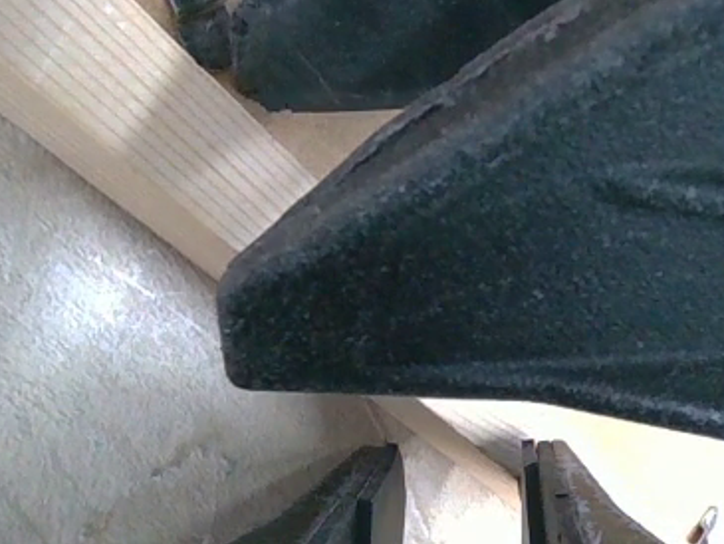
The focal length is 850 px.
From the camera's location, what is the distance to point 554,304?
67 mm

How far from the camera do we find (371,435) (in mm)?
150

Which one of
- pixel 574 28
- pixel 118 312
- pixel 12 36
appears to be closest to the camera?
pixel 574 28

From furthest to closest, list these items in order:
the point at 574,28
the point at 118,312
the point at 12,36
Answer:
1. the point at 118,312
2. the point at 12,36
3. the point at 574,28

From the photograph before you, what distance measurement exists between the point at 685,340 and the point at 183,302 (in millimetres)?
75

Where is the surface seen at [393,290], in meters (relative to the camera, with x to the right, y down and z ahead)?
(0.003, 0.001, 0.066)

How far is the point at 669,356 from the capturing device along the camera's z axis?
7.2cm

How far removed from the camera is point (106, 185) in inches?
4.39

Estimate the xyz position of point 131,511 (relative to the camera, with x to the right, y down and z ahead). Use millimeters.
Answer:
(-32, 34, 125)

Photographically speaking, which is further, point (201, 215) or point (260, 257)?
point (201, 215)

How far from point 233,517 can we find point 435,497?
0.044 meters

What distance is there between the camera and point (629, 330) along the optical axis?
70 millimetres

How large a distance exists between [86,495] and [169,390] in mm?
17

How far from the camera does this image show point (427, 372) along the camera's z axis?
73 millimetres

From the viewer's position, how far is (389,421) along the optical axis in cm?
15.2

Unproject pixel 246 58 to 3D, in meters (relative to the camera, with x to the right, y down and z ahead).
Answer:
(-0.014, -0.026, 0.111)

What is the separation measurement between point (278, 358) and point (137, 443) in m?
0.060

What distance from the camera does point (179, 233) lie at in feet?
0.373

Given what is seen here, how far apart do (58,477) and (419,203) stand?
78 millimetres

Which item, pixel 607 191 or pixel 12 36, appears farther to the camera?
pixel 12 36

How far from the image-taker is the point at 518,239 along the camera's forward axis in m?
0.063

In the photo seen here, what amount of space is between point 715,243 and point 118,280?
0.268 feet

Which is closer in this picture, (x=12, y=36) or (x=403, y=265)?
(x=403, y=265)
